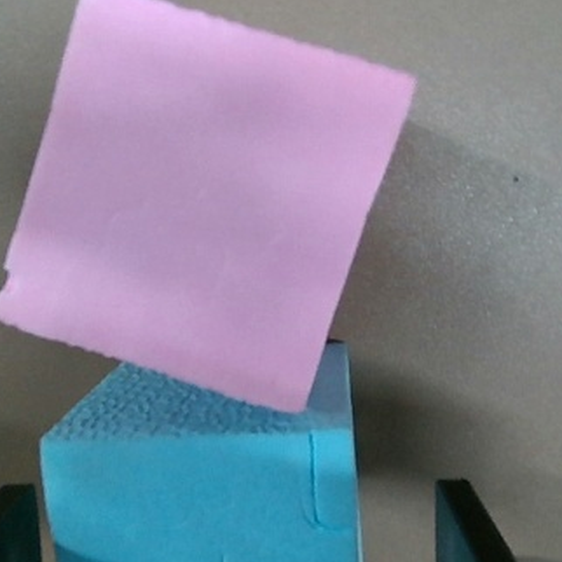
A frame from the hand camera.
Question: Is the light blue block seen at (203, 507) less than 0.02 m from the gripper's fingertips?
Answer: No

